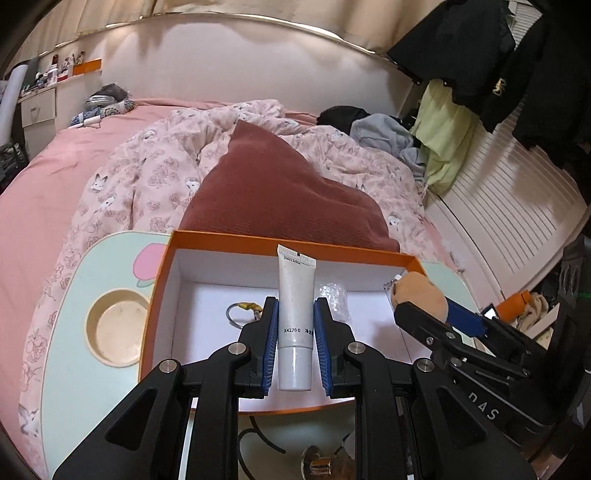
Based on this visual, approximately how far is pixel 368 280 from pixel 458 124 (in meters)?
0.879

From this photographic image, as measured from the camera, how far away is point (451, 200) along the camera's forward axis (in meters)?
0.784

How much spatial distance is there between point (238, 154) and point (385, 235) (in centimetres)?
27.0

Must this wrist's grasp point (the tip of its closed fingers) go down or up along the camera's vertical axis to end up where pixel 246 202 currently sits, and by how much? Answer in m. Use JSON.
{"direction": "up", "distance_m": 0.091}

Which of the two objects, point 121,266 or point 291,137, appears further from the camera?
point 291,137

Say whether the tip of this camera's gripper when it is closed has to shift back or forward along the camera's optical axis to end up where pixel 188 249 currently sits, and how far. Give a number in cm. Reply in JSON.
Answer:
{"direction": "forward", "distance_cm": 3.8}

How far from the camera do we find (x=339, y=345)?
0.080 m

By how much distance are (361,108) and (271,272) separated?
118.6 centimetres

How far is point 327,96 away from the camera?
3.382ft

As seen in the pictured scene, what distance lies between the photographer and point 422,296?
0.469ft

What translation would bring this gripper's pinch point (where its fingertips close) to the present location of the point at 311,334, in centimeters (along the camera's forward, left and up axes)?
(-2.4, -0.9, -0.8)

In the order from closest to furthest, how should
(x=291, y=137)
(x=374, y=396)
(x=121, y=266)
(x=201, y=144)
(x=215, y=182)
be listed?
1. (x=374, y=396)
2. (x=121, y=266)
3. (x=215, y=182)
4. (x=201, y=144)
5. (x=291, y=137)

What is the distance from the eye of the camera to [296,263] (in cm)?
13.5

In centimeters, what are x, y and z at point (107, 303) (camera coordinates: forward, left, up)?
(16.0, 18.0, -5.4)

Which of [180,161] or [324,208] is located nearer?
[324,208]

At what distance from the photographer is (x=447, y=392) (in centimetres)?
4.8

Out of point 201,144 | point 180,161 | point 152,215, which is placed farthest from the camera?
point 201,144

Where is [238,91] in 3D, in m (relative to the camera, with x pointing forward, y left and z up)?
(0.971, 0.293, 0.826)

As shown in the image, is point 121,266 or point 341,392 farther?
point 121,266

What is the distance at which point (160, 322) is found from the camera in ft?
0.420

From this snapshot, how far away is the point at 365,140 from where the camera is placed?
0.986 meters

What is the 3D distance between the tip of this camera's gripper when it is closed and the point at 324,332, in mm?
45

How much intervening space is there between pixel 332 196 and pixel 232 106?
0.820m

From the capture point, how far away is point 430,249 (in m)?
0.604

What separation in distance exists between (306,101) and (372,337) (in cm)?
121.9

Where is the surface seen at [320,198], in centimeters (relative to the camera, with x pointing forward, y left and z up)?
(30.0, -3.6, 6.6)

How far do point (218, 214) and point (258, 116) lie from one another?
69.3cm
